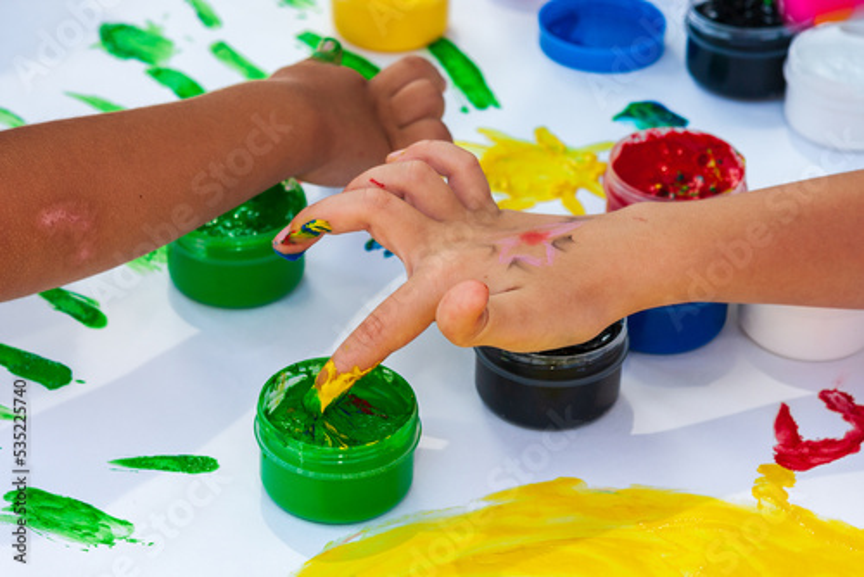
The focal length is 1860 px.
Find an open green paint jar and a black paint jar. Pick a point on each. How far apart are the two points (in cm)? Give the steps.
Open green paint jar: at (337, 444), depth ≈ 51.1 cm
Black paint jar: at (553, 380), depth ≈ 53.2 cm
Difference across the image ≈ 6.3 cm
Depth difference = 53.2 - 51.1 = 2.1 cm
Distance = √(difference across the image² + depth difference²) = √(6.3² + 2.1²) = 6.6 cm
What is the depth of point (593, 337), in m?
0.529
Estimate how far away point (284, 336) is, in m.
0.573
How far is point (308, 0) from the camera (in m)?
0.733
